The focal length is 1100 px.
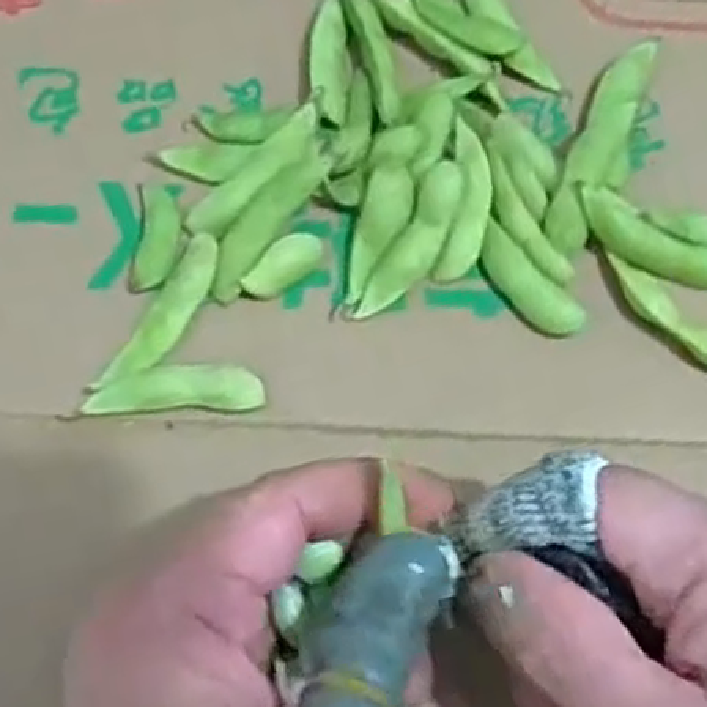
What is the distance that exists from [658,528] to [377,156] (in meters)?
0.145

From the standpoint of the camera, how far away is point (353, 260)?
0.320 meters

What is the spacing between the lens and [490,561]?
24.3cm

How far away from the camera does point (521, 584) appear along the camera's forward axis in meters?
0.236

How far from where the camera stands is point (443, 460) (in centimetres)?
30.7

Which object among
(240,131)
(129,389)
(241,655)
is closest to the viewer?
(241,655)

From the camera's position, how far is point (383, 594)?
0.762ft

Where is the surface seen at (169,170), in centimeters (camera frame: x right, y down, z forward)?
(-5.6, -5.5, 32.8)

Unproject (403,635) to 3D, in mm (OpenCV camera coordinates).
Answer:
(10, 58, 230)

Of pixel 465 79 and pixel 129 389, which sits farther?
pixel 465 79

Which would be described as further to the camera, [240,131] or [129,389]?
[240,131]

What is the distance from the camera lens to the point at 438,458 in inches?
12.10

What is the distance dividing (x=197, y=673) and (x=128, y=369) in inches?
4.49

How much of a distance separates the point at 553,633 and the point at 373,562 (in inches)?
1.55

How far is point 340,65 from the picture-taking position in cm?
34.5

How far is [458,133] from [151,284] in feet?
0.332

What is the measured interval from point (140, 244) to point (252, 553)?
0.123 metres

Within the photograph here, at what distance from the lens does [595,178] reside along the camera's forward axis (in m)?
0.324

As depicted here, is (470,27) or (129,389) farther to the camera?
(470,27)

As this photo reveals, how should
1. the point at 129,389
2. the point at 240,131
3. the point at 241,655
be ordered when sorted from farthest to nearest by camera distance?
the point at 240,131
the point at 129,389
the point at 241,655

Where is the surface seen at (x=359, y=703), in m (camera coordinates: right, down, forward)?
(0.001, 0.068, 0.218)

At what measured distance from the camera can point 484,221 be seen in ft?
1.056

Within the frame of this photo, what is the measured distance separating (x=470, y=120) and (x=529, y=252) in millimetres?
45
